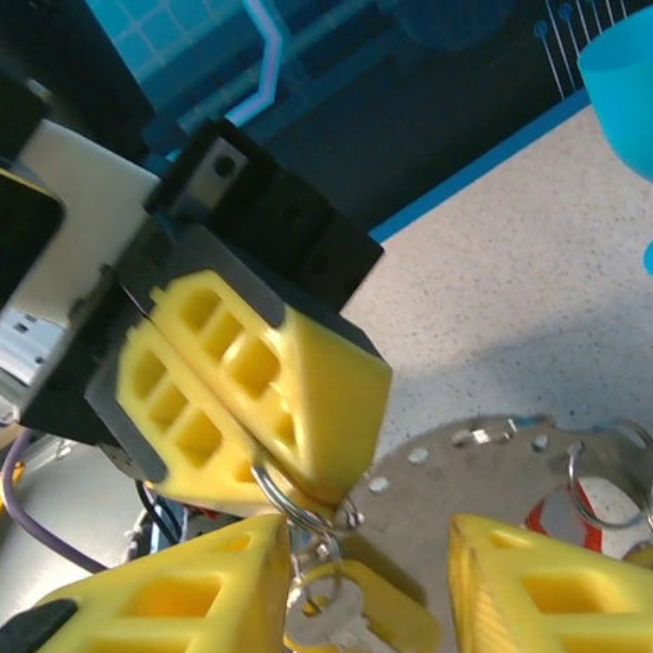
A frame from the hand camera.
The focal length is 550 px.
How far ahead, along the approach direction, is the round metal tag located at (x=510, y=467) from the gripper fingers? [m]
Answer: 0.020 m
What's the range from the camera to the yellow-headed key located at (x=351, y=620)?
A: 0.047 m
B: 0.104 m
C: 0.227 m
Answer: B
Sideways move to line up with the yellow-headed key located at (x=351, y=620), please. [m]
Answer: 0.003 m to the left
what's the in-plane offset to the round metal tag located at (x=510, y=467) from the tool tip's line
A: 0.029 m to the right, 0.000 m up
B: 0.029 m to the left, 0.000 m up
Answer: A
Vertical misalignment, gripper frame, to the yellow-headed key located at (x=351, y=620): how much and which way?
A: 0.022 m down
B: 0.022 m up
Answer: A
